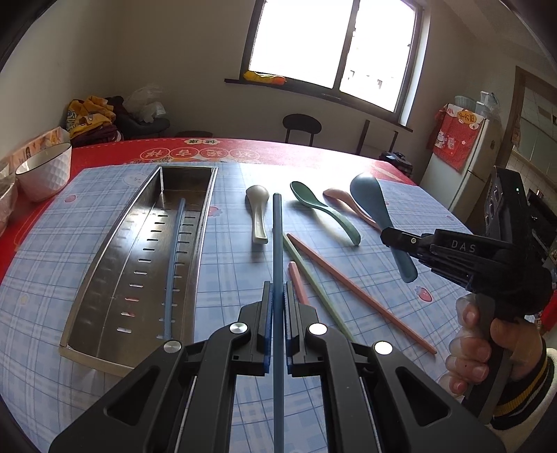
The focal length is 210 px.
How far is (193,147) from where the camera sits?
1.566 ft

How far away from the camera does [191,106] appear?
1.024m

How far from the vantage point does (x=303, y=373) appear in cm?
6.5

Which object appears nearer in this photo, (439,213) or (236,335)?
(236,335)

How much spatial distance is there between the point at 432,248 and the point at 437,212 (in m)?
0.467

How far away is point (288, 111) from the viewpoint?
1205 millimetres

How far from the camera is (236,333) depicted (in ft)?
0.242

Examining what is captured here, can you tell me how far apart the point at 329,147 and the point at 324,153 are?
911mm

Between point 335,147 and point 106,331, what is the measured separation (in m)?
1.600

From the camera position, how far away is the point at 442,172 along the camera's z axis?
4.615ft

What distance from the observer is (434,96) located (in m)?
1.255

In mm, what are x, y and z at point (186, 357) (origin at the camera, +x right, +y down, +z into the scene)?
(-33, 46, 64)

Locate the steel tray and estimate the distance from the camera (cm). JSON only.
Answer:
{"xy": [104, 265], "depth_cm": 13.7}

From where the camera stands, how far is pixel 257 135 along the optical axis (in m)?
1.249

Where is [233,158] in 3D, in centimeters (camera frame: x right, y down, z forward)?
(-9.7, -16.5, 45.4)

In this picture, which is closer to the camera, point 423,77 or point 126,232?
point 126,232

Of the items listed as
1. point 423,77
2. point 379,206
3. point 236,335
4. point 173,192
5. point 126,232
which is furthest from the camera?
point 423,77

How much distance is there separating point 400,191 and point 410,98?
1552mm
